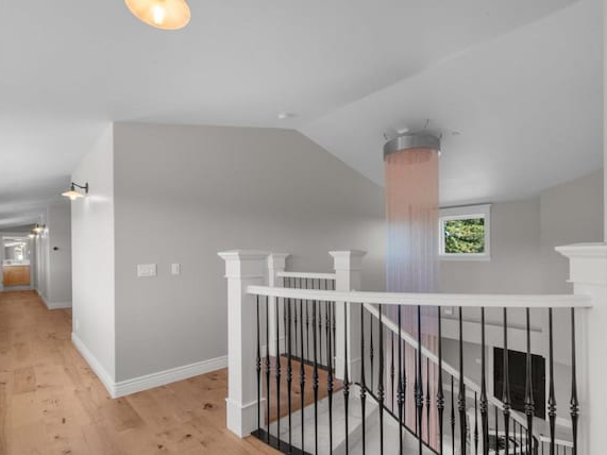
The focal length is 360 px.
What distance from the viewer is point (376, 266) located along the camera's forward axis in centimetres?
591

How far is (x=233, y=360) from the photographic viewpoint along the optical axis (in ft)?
7.91

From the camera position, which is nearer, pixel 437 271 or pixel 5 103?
pixel 5 103

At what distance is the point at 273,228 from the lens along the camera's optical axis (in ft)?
14.0

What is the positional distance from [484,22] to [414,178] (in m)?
1.81

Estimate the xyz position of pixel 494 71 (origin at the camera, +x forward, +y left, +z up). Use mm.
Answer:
(2960, -1574, 1281)

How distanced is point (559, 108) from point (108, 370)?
4810 millimetres

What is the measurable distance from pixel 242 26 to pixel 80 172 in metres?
3.62

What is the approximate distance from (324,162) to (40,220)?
8858mm

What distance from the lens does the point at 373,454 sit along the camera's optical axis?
2.72 metres

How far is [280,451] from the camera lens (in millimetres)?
2183

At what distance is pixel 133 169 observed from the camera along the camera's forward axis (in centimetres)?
325

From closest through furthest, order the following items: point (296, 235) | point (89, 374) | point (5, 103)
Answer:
point (5, 103)
point (89, 374)
point (296, 235)

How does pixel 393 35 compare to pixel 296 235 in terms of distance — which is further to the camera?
pixel 296 235

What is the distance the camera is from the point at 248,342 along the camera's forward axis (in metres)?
2.39

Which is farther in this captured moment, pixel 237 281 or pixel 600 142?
pixel 600 142

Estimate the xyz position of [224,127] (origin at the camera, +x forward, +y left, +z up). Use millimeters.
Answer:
(3834, 840, 1074)

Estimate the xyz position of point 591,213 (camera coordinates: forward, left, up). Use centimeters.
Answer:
(507, -406, 20)

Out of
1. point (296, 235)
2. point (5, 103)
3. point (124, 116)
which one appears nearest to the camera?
point (5, 103)

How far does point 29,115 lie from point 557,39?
13.0 ft

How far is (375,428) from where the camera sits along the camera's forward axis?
2950 mm

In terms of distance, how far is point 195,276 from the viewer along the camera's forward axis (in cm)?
360

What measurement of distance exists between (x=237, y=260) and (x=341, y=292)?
0.81 metres
